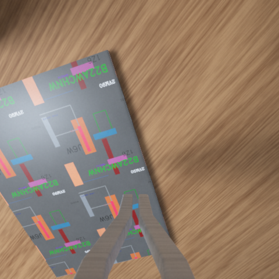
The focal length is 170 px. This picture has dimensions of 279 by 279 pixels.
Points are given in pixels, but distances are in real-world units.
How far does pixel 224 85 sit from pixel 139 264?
9.78 inches

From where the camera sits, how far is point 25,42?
14.5 cm

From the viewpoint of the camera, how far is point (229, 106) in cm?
16.6

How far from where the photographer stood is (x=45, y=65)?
15.1 cm

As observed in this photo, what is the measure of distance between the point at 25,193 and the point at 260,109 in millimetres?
261

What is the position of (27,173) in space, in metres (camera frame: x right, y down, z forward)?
(-0.118, 0.036, 0.175)

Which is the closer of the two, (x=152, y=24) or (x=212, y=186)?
(x=152, y=24)

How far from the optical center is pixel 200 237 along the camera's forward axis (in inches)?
8.61

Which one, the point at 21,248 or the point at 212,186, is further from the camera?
the point at 21,248

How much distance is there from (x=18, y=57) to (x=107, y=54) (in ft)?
0.269

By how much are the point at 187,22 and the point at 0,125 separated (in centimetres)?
19.4

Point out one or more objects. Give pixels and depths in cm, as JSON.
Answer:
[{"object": "book", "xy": [62, 157], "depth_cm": 17.0}]

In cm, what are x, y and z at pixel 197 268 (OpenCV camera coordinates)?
(8.1, 18.1, 23.6)

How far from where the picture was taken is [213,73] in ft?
0.512

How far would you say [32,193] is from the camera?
0.183 meters

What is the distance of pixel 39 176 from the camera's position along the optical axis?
176 mm

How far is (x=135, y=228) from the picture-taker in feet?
0.658
